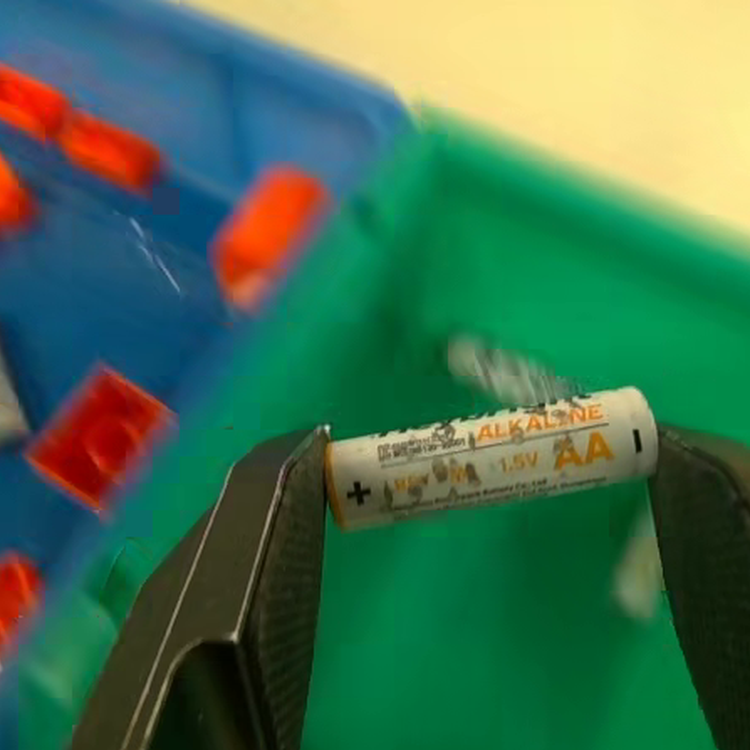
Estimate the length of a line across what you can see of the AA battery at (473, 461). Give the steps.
Real size: about 4.8 cm
Opposite edges: (327, 489), (657, 428)
Size in pixels = sqrt((657 - 327)^2 + (489 - 428)^2) = 336 px
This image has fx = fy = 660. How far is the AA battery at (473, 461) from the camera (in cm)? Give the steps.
Depth = focal length * real size / size in pixels = 660 * 4.8 / 336 = 9.4 cm
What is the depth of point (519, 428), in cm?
9.4
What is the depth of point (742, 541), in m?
0.07
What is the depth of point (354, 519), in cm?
9.6
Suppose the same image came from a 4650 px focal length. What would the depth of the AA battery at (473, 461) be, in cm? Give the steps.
Depth = focal length * real size / size in pixels = 4650 * 4.8 / 336 = 66.4 cm
